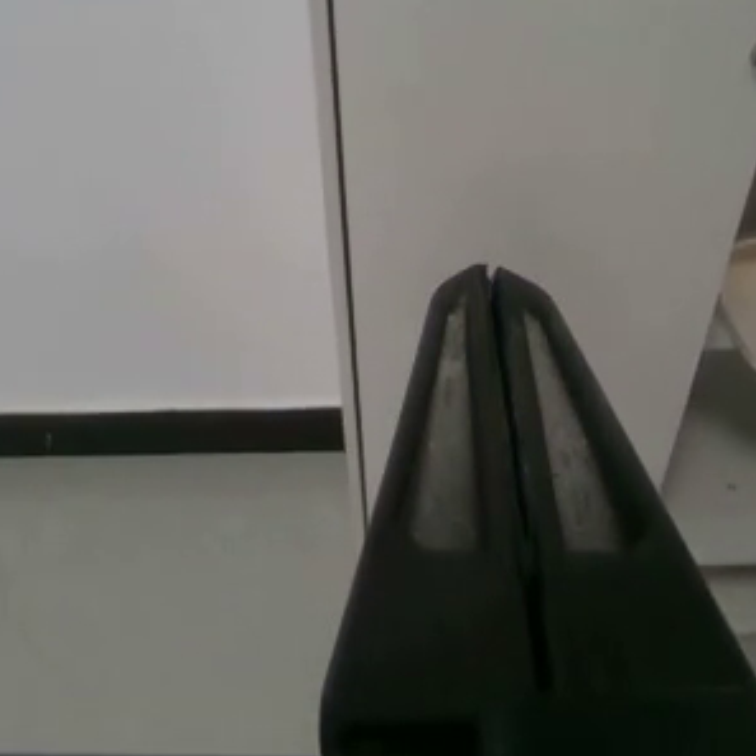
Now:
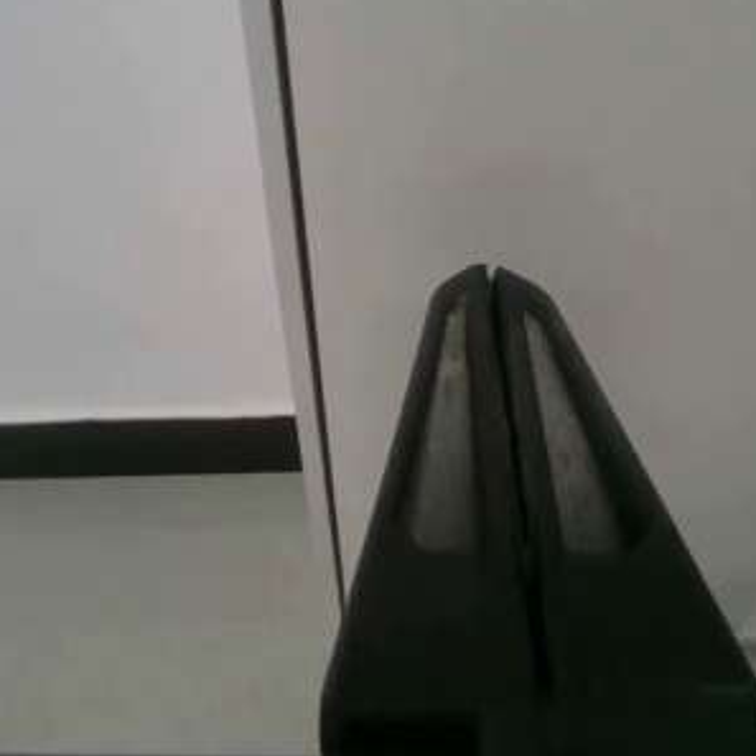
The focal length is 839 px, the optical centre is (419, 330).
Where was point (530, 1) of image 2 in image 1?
[483, 192]
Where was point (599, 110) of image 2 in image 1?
[522, 241]
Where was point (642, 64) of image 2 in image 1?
[543, 219]
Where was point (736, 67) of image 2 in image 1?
[594, 219]
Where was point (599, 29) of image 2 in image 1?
[519, 203]
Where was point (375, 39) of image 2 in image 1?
[404, 210]
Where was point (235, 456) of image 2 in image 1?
[280, 438]
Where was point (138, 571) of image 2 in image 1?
[210, 522]
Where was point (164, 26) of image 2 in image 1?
[247, 136]
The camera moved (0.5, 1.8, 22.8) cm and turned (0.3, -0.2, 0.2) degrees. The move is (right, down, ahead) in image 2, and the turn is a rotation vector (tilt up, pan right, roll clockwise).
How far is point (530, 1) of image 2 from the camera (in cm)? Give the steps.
Match in image 1: (483, 192)
Lens distortion: small
Without the rotation = (483, 192) rotated by (-0.3, 0.2, -0.2) degrees = (485, 196)
Disparity in y = 196 - 1 = 195 px
Pixels from centre = 196 - 330 = -134 px
Depth = (focal length * move down - pixels from centre * move ahead) / disparity = (839 * 1.8 - (-134) * 22.8) / 195 = (1510.2 - (-3055.2)) / 195 = 4565.4 / 195 = 23.4 cm
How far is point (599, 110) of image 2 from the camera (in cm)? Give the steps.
Match in image 1: (522, 241)
Lens distortion: small
Without the rotation = (522, 241) rotated by (-0.3, 0.2, -0.2) degrees = (525, 245)
Disparity in y = 245 - 110 = 135 px
Pixels from centre = 245 - 330 = -85 px
Depth = (focal length * move down - pixels from centre * move ahead) / disparity = (839 * 1.8 - (-85) * 22.8) / 135 = (1510.2 - (-1938)) / 135 = 3448.2 / 135 = 25.5 cm
